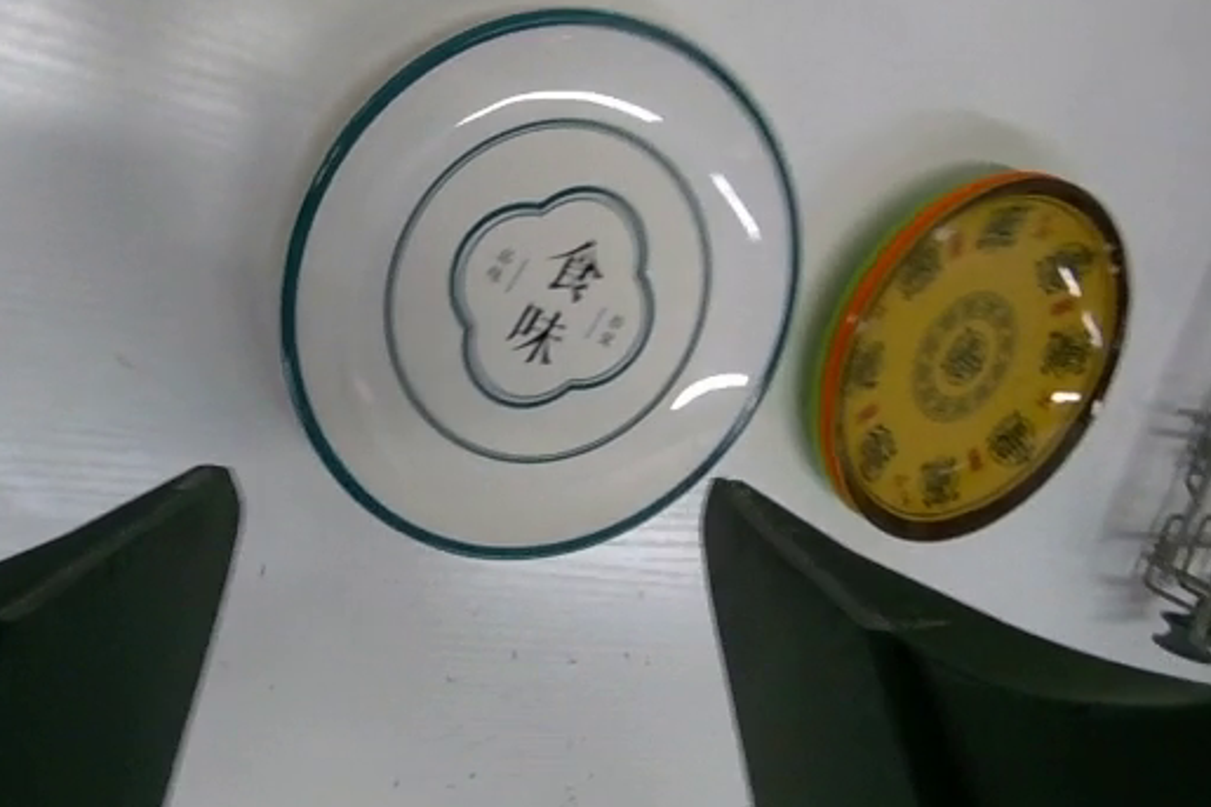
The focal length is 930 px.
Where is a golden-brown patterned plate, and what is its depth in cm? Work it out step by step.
Position in the image: (974, 347)
Edges: (865, 513), (1081, 188)
Span in pixels = sqrt((1081 - 865)**2 + (513 - 188)**2) = 390 px
Physical span ~ 14.8 cm
Distance from the camera = focal length * physical span / span in pixels = 930 * 14.8 / 390 = 35.3 cm
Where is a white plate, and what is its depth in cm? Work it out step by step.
Position in the image: (544, 257)
Edges: (428, 543), (650, 26)
Span in pixels = sqrt((650 - 428)**2 + (543 - 26)**2) = 563 px
Physical span ~ 18.2 cm
Distance from the camera = focal length * physical span / span in pixels = 930 * 18.2 / 563 = 30.1 cm
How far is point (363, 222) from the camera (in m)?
0.28
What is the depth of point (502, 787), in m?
0.38
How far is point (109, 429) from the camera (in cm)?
27.8
